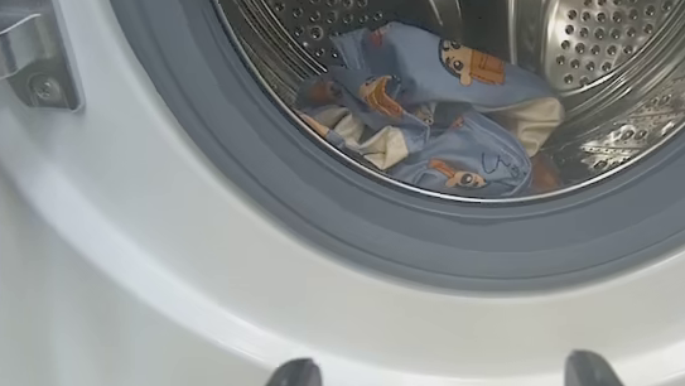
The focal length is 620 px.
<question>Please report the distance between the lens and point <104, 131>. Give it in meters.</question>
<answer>0.303m.</answer>
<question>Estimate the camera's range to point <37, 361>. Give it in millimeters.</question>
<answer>370mm.</answer>
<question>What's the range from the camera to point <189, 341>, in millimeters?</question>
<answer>Roughly 347mm from the viewpoint.</answer>
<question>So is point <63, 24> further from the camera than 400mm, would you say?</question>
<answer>no</answer>
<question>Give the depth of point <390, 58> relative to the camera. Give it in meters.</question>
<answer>Maybe 0.439m.</answer>
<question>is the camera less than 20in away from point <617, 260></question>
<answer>yes</answer>
